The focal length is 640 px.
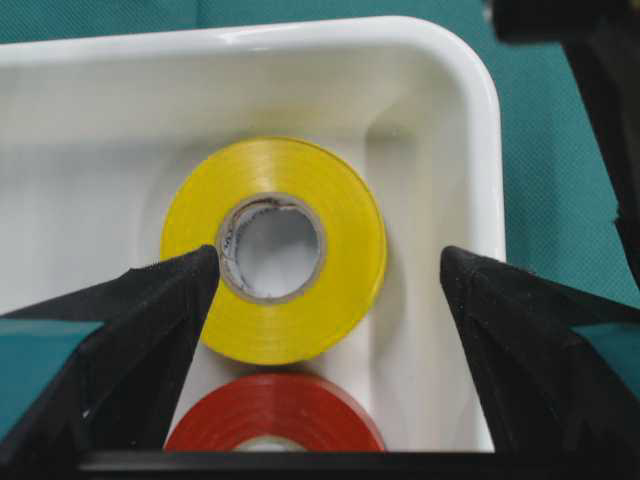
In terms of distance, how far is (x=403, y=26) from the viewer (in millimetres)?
181

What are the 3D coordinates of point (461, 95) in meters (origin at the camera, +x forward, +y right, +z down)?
(0.182, 0.043, -0.040)

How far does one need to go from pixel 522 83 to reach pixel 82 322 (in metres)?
0.172

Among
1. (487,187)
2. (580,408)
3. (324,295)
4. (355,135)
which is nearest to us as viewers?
(580,408)

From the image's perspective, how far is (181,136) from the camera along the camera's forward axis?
0.230 meters

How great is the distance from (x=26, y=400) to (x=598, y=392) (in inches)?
3.19

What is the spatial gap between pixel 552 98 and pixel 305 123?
0.278 feet

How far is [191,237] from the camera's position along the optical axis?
0.204 m

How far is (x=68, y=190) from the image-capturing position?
0.772 feet

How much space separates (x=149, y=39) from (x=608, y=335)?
0.151 m

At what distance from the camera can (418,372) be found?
0.210 metres

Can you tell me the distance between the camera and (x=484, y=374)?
138mm

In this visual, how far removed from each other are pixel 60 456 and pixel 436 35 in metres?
0.144

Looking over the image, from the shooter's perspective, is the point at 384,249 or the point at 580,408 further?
the point at 384,249

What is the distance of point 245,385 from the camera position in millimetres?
196

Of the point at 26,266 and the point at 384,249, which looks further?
the point at 26,266

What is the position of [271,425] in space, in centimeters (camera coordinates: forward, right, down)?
(19.5, -1.2, 5.8)

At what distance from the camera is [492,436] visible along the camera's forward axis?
0.135 m

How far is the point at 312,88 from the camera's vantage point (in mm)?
205

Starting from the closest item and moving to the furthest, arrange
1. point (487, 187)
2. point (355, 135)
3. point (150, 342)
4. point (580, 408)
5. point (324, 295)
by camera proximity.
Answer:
1. point (580, 408)
2. point (150, 342)
3. point (487, 187)
4. point (324, 295)
5. point (355, 135)

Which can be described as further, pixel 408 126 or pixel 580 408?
pixel 408 126

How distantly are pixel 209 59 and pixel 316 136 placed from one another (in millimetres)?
50

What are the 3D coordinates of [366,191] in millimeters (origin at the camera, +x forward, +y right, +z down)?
(200, 18, -14)
